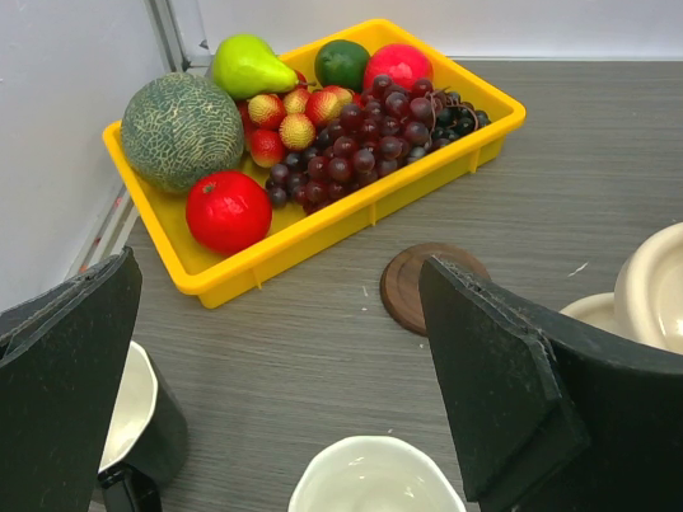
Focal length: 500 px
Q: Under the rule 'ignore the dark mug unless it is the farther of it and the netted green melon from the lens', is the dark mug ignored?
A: yes
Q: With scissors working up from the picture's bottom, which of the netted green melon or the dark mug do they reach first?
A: the dark mug
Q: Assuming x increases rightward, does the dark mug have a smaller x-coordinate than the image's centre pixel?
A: yes
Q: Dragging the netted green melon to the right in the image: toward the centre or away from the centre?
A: toward the centre
